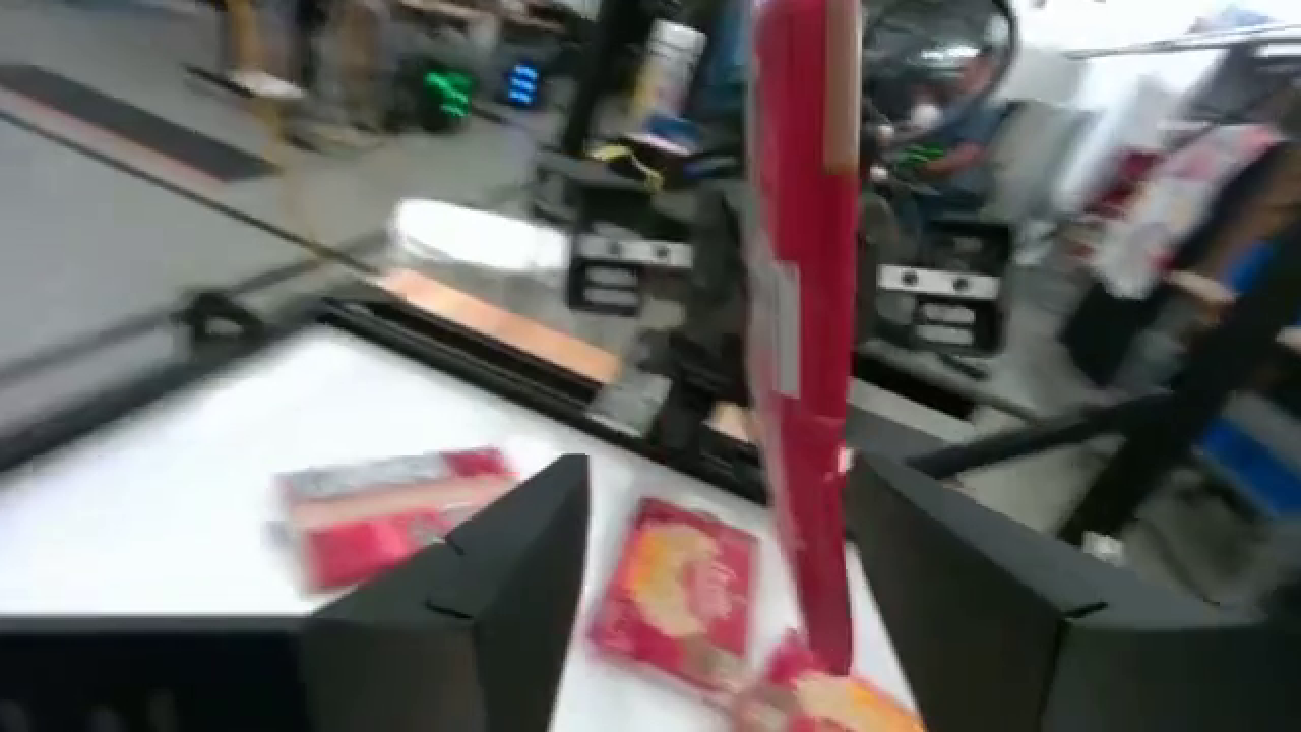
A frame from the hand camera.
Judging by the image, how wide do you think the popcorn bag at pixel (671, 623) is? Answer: The real-world width of the popcorn bag at pixel (671, 623) is close to 9.8 centimetres.
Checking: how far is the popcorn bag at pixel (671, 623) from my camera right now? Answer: The popcorn bag at pixel (671, 623) is at a depth of 43.3 centimetres.
